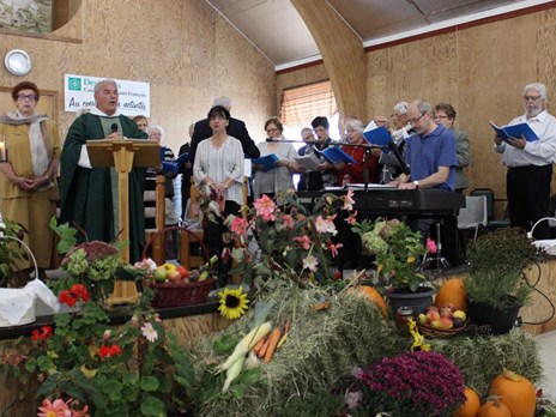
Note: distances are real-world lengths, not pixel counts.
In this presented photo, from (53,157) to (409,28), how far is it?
4.77 meters

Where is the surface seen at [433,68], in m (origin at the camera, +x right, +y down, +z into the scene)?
(1.75, -1.57, 7.66)

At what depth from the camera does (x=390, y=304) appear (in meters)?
2.89

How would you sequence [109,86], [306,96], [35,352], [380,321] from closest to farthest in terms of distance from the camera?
[35,352] → [380,321] → [109,86] → [306,96]

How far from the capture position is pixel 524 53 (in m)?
6.83

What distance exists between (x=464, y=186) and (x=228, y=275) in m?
3.18

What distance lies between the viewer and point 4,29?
302 inches

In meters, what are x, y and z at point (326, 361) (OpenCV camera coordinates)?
(0.17, 0.54, 2.41)

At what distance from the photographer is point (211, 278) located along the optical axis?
281 cm

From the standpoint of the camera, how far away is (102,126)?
13.3 ft

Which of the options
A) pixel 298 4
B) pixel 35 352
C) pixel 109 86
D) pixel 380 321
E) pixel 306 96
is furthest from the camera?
pixel 306 96

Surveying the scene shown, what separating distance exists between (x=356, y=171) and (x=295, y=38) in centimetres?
401

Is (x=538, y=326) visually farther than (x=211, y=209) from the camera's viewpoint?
Yes

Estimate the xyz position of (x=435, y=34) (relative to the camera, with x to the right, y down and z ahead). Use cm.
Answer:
(176, -195, 762)

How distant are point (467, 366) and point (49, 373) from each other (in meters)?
1.60

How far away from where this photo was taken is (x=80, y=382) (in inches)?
81.9

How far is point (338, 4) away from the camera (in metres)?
8.17

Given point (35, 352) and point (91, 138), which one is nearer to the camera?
point (35, 352)

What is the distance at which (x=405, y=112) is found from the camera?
5.41 meters

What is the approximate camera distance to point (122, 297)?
8.79 ft

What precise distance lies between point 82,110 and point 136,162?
1355 mm

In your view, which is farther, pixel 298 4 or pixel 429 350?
pixel 298 4

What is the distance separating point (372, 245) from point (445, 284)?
1.33 feet
